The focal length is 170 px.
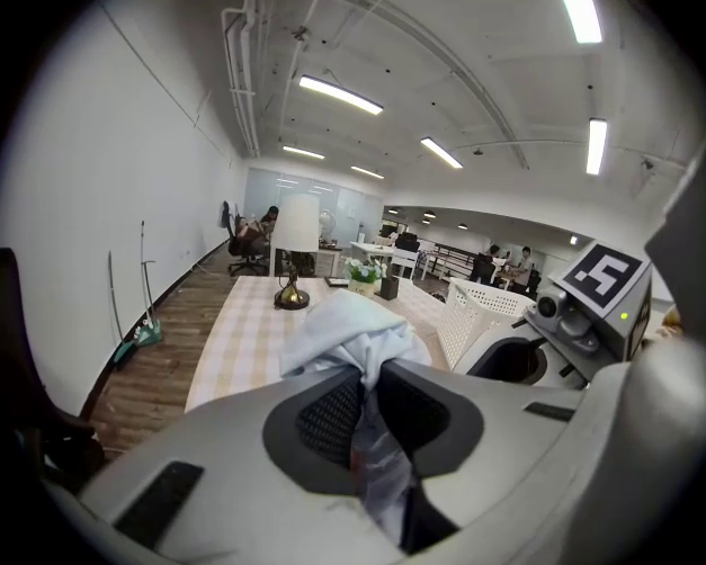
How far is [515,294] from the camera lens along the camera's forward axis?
0.472 metres

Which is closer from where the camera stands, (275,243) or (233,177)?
(275,243)

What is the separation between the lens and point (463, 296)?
40.3cm

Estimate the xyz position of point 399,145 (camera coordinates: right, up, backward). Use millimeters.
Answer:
(1228, 3818, -3825)

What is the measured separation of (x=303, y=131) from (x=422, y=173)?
3.892m

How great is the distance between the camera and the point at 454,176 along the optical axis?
3.768 meters

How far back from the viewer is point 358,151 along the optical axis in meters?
4.758

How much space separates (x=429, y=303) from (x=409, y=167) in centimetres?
616.0

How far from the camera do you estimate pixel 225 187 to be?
309.2cm

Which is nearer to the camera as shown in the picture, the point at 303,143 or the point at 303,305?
the point at 303,305

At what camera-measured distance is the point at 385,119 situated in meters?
2.768

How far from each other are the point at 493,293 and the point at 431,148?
317.6 cm

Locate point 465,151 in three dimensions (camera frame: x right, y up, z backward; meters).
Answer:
(2.593, 3.093, -2.858)

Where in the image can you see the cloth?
[347,329]

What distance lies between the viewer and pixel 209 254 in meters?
2.868

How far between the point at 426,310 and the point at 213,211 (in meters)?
3.957

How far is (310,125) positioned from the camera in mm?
3466

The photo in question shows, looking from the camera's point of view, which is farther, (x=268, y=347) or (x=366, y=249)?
(x=366, y=249)
